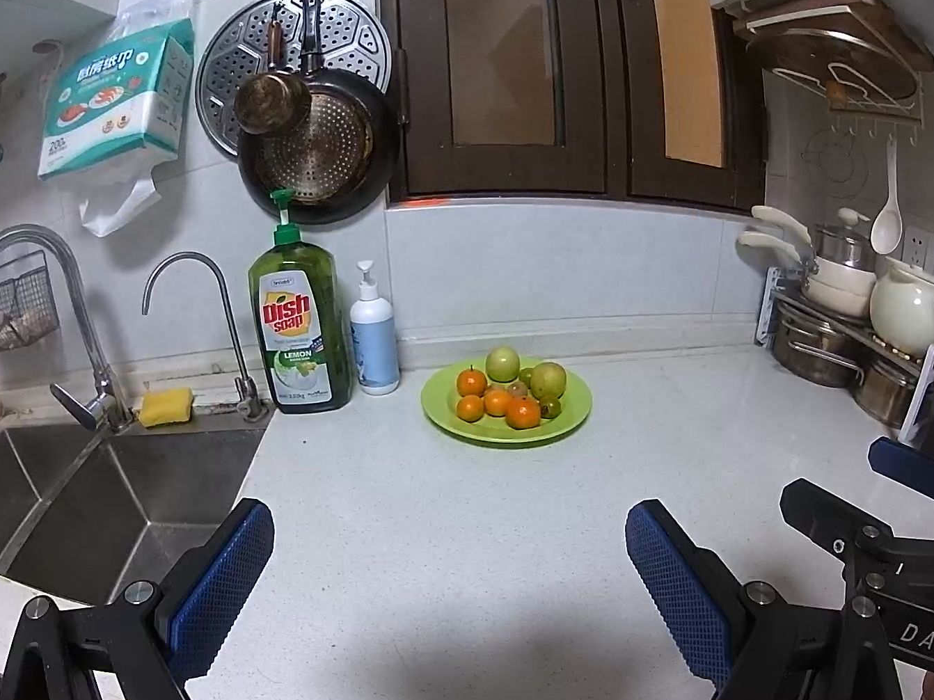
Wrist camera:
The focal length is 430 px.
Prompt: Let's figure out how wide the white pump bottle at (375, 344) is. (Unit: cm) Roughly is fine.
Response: My estimate is 6 centimeters.

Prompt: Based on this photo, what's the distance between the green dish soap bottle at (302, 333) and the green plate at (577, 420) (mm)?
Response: Around 355 millimeters.

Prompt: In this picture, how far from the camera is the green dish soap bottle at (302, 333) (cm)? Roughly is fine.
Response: Looks like 51 centimeters.

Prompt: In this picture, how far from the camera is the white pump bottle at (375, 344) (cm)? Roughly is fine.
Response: The white pump bottle at (375, 344) sits about 57 centimeters away.

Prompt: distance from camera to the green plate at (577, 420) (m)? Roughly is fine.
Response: Roughly 0.49 meters.

